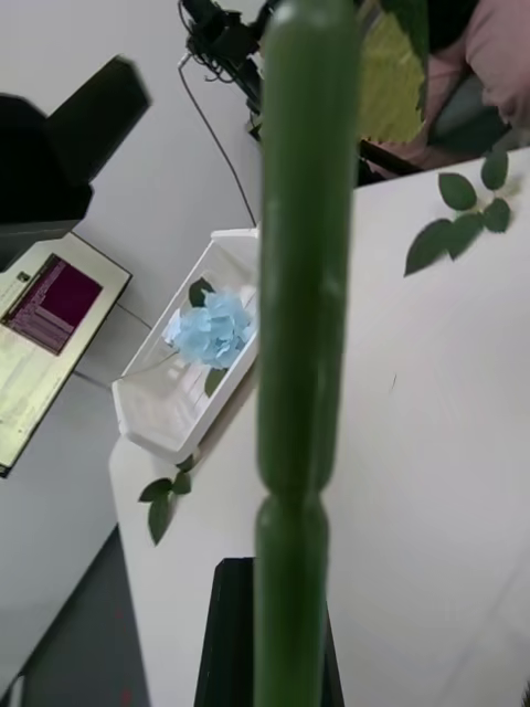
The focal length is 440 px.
pixel (103, 612) z-depth: 2247 millimetres.
measured depth of pixel (113, 615): 2157 millimetres.
Euclidean pixel (360, 654)–pixel (146, 391): 620 millimetres.
camera range gap pixel (242, 417) over pixel (360, 654): 318 millimetres.
pixel (224, 185) to pixel (242, 417) straight line: 2054 millimetres.
pixel (487, 608) depth from viewpoint: 269 millimetres.
distance pixel (103, 612) to pixel (113, 615): 128 millimetres.
